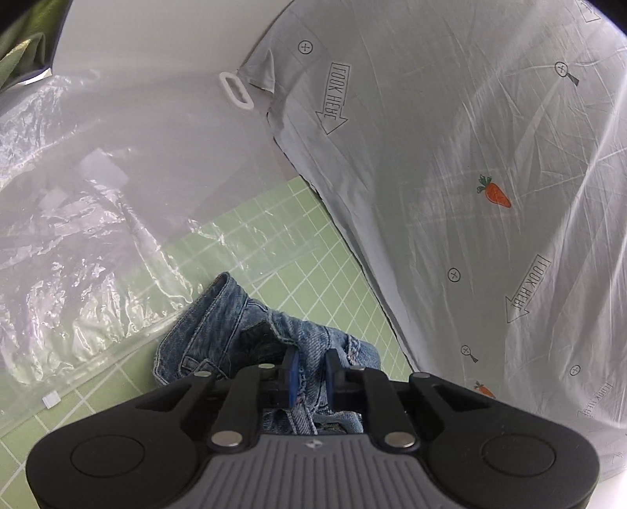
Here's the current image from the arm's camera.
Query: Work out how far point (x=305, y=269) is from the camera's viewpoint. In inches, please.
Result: Around 17.7 in.
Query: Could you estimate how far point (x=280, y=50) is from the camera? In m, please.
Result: I'd say 0.417 m.
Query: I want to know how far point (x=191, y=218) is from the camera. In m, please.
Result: It's about 0.317 m away.
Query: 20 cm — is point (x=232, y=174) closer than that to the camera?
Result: Nope.
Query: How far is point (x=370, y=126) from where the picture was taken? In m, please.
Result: I'd say 0.459 m.
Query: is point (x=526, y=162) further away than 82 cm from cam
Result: Nope.
